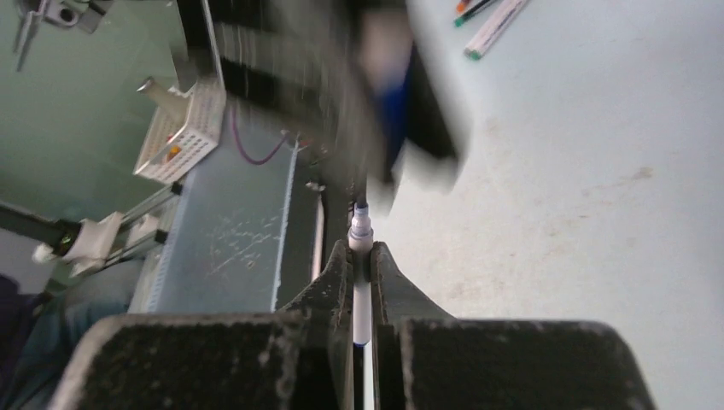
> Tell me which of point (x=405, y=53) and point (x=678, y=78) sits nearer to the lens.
Point (x=405, y=53).
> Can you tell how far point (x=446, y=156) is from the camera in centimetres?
8.6 centimeters.
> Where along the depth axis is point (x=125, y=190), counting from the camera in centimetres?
176.8 centimeters.
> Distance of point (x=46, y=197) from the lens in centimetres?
168.2 centimeters.
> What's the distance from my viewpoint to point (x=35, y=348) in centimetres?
89.9 centimeters.
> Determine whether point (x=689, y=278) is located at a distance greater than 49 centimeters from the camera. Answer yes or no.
No.
